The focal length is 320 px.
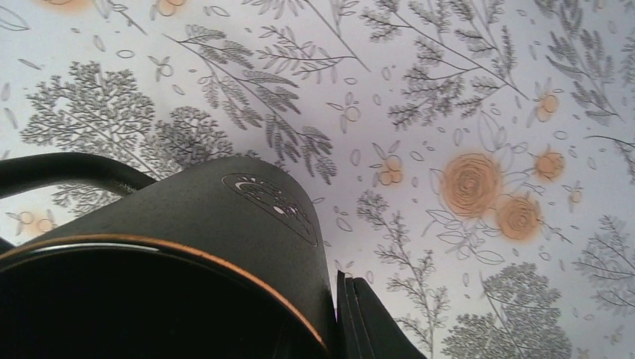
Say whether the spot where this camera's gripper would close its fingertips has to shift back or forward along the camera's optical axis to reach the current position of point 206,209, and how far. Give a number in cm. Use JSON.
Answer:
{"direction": "back", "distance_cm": 1.8}

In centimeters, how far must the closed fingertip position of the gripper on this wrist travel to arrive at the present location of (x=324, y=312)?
2.2

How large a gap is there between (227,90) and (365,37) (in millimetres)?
79

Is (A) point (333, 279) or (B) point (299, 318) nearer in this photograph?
(B) point (299, 318)

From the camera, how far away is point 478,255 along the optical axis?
0.655 feet

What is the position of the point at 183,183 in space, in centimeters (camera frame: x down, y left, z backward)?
(0.0, 4.1, -9.8)

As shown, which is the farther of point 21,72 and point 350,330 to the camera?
point 21,72

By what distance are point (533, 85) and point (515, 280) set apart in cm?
12.3

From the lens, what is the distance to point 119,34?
15.5 centimetres

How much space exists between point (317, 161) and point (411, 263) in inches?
3.31

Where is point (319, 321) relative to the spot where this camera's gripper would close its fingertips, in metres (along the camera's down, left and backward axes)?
(-0.004, 0.002, 0.028)

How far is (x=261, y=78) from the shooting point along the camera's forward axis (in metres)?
0.17

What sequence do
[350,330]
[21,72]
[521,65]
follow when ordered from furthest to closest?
[521,65]
[21,72]
[350,330]

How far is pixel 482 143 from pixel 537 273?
9.5 centimetres

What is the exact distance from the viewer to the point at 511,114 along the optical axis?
19.3 cm

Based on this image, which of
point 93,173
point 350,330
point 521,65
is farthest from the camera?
point 521,65

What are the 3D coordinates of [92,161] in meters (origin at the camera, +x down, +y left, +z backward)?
(-0.006, 0.072, -0.101)

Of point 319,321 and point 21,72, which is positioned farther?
point 21,72

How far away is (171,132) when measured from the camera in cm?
16.3

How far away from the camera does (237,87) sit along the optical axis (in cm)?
16.6

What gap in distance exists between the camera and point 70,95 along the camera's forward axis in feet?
0.51

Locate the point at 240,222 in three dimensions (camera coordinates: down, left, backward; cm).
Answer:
(1.0, 1.9, -7.9)

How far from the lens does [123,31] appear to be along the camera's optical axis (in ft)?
0.51

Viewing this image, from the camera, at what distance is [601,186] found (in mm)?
209

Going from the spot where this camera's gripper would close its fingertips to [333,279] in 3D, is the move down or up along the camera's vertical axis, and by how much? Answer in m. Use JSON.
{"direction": "down", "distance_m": 0.022}

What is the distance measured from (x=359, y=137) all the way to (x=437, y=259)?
0.09m

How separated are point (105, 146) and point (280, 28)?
107mm
